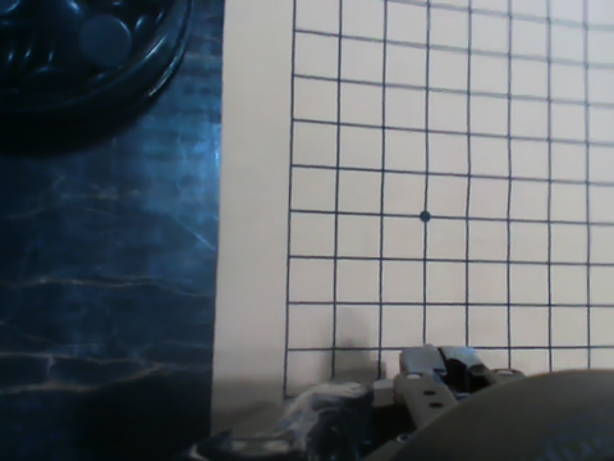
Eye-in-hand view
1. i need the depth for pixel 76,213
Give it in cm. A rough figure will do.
27 centimeters.
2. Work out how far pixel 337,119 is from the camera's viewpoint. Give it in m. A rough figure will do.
0.29 meters.
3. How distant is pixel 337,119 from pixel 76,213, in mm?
131 millimeters.
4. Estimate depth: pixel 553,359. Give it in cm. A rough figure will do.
31 centimeters.
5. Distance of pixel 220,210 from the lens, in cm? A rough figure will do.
28 centimeters.
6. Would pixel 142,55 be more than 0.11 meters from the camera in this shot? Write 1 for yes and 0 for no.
1
